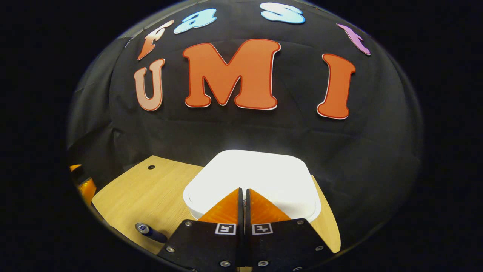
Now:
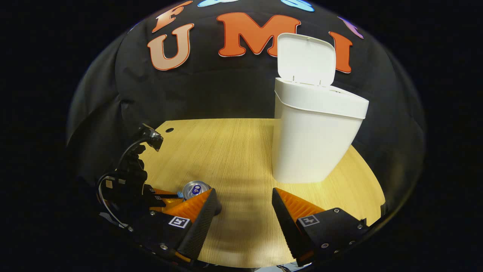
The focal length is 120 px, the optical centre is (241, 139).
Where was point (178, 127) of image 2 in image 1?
[159, 165]
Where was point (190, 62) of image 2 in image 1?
[164, 108]
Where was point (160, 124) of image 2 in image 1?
[146, 157]
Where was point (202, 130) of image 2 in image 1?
[175, 176]
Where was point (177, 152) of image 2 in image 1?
[148, 193]
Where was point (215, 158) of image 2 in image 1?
[174, 209]
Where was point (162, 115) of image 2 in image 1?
[148, 149]
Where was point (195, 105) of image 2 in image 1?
[173, 149]
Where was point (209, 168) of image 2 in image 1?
[166, 217]
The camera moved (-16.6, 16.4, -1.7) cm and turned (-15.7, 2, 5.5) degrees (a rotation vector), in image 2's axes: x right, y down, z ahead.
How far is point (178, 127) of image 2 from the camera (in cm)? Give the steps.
In image 1: (159, 165)
Lens distortion: too large to triangulate
Depth ≈ 68.9 cm
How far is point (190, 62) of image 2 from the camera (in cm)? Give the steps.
In image 1: (164, 108)
Lens distortion: too large to triangulate
Depth ≈ 43.1 cm
